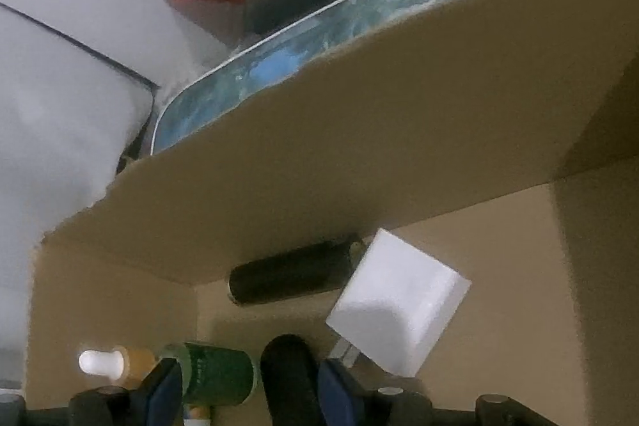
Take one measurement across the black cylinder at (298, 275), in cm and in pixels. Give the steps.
True size ~ 2.3 cm
Edges: (293, 249), (303, 296)
Size in pixels = sqrt((303 - 293)**2 + (296 - 249)**2) = 48 px
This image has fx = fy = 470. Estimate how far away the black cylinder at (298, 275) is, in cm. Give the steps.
Distance = focal length * true size / size in pixels = 470 * 2.3 / 48 = 22.5 cm
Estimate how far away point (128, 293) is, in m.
0.26
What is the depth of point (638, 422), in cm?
11.8
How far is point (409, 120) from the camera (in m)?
0.13
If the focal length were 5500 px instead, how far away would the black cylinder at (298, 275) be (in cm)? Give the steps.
Distance = focal length * true size / size in pixels = 5500 * 2.3 / 48 = 263.5 cm
